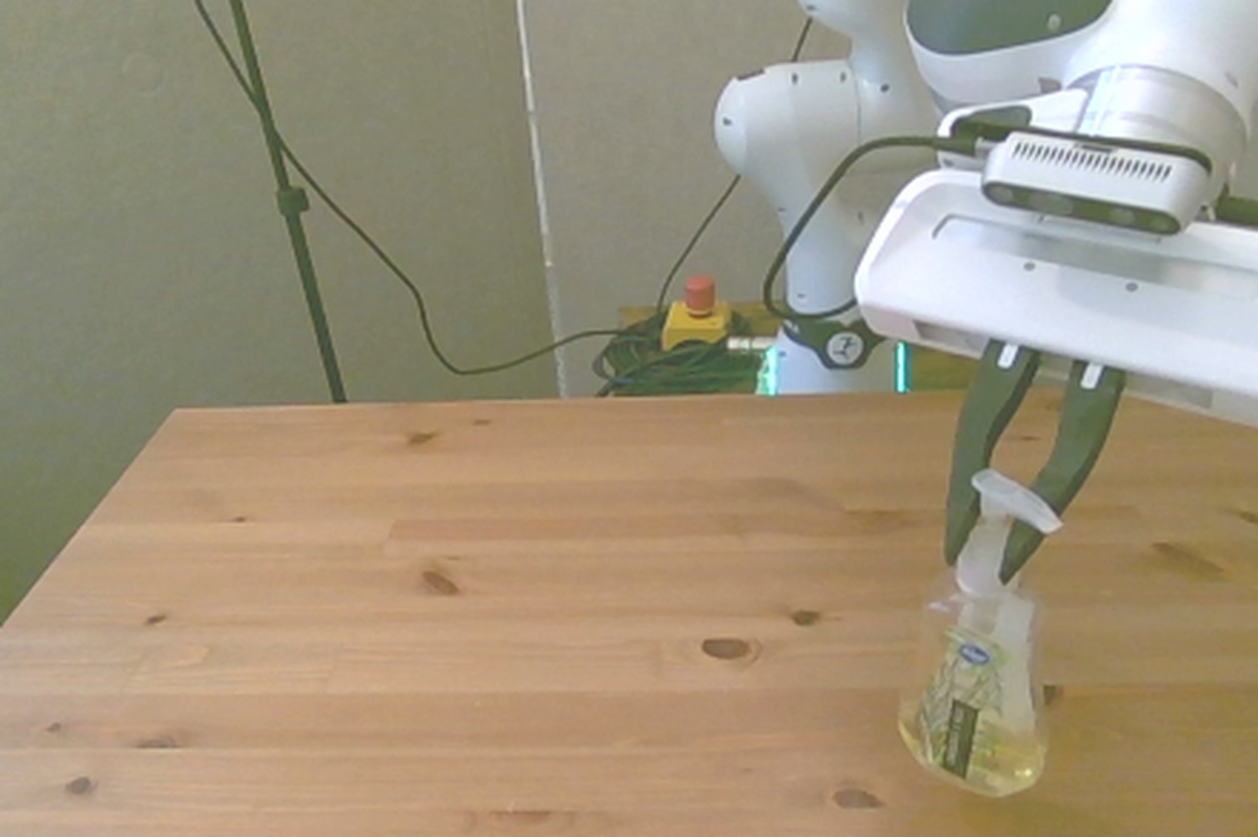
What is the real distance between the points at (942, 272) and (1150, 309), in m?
0.092
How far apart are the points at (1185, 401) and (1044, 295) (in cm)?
7.5
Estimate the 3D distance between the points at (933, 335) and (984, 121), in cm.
10.1
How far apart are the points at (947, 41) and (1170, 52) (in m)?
0.104
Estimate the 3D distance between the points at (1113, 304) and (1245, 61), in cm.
12.4
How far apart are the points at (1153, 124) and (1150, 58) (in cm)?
3.4
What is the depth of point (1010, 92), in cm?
55.1
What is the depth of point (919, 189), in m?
0.529
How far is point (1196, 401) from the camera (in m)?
0.482
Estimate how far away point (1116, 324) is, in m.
0.477
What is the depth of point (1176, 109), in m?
0.476
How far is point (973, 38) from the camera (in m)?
0.533
